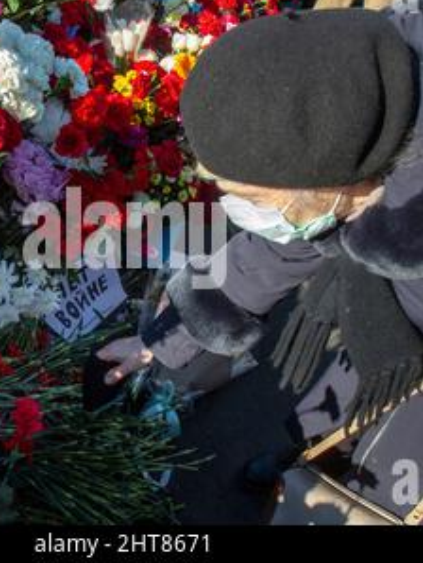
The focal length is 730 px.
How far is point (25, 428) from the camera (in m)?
1.623
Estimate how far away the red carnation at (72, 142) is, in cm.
193.1
